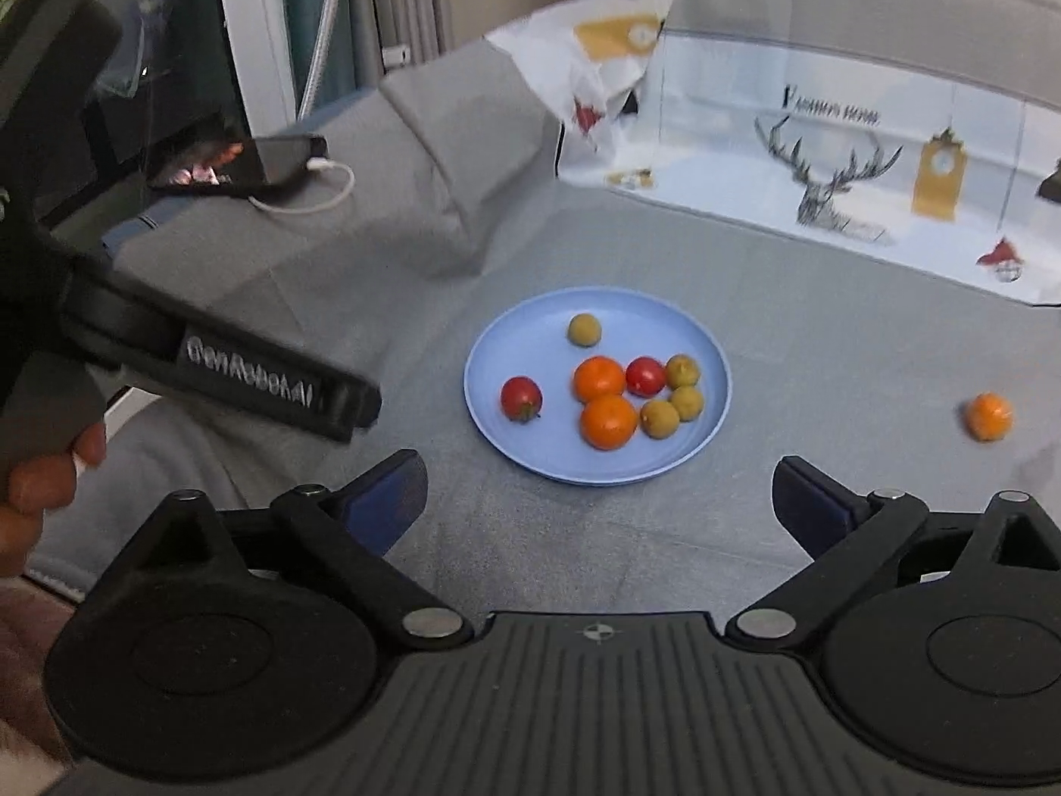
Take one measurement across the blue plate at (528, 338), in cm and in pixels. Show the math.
True span ≈ 19.1 cm
Edges: (464, 386), (731, 386)
Span in the image = 731 - 464 = 267 px
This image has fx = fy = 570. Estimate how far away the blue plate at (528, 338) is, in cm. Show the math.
Distance = focal length * true span / span in the image = 570 * 19.1 / 267 = 40.8 cm
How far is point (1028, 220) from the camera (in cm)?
54.9
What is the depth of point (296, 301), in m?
0.353
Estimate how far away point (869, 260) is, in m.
0.557
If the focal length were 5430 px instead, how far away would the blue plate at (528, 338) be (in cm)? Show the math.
Distance = focal length * true span / span in the image = 5430 * 19.1 / 267 = 388.4 cm
